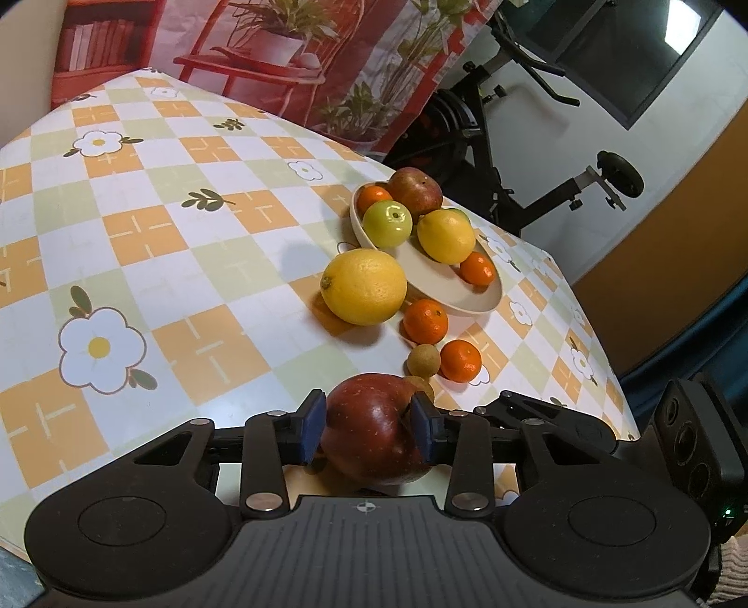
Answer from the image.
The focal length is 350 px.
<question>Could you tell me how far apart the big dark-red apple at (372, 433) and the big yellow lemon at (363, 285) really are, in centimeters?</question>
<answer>approximately 11.5 centimeters</answer>
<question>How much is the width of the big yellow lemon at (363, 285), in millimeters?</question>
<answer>approximately 61 millimeters</answer>
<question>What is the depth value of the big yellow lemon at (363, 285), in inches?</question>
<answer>approximately 9.2 inches</answer>
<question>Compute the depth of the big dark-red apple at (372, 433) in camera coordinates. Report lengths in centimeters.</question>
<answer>approximately 14.1 centimeters</answer>
